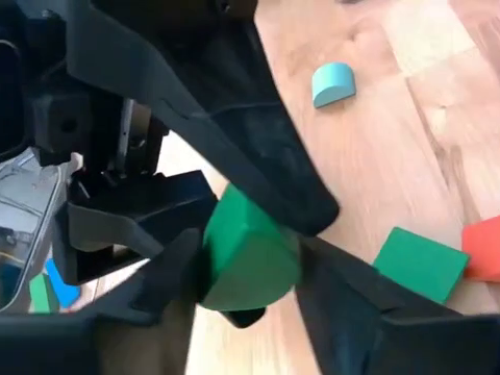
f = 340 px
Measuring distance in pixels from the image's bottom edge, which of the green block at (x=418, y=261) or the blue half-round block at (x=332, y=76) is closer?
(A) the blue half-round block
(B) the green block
B
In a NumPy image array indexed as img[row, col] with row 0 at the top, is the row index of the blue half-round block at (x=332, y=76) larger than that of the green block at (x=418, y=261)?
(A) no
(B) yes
A
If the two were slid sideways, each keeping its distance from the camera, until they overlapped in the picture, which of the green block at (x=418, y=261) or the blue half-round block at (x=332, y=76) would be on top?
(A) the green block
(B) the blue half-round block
A
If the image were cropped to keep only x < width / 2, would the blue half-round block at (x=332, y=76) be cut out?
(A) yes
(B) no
A
